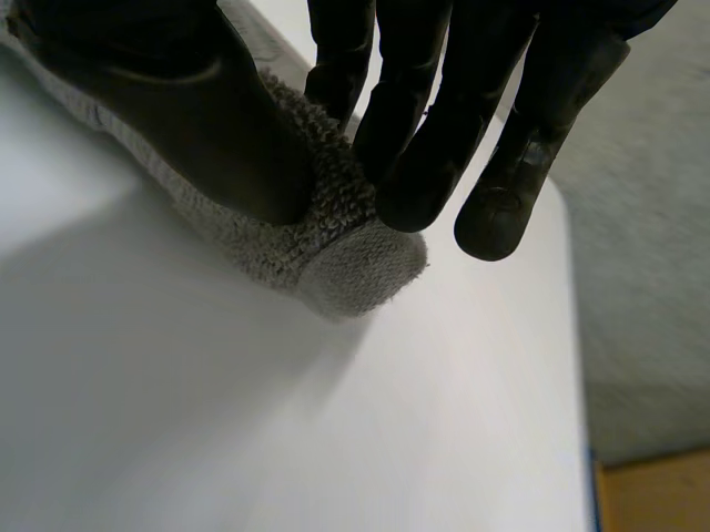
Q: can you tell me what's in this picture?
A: a black robotic hand is gripping a grey fuzzy cloth over a smooth white surface, with a greyish floor off to the right.
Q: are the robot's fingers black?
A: yes, the fingers are black.
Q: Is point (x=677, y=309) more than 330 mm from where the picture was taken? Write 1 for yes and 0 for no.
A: 1
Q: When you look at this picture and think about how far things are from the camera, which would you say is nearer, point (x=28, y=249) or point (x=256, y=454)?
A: Point (x=28, y=249).
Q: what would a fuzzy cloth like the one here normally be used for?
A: it's normally used for wiping or drying things.
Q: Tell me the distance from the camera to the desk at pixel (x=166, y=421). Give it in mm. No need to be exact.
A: 142 mm.
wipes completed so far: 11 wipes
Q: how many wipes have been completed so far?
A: 11 wipes have been completed so far.
